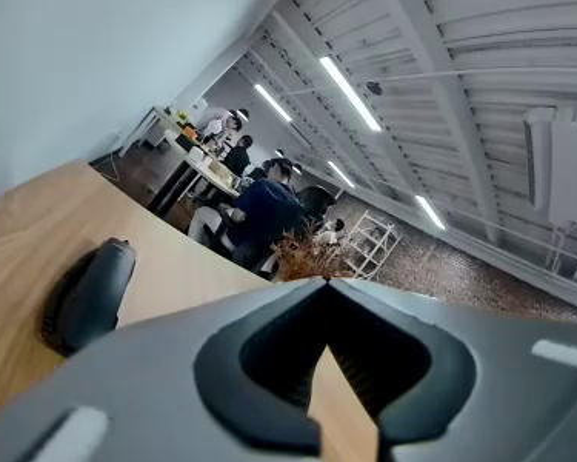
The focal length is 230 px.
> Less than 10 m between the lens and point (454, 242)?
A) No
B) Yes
B) Yes
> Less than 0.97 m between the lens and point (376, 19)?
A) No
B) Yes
A) No
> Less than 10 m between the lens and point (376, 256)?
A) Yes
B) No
A) Yes
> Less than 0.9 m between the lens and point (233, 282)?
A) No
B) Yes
B) Yes
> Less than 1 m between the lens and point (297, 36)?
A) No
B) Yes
A) No
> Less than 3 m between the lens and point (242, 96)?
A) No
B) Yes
A) No
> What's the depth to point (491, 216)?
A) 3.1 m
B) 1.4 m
A) 3.1 m
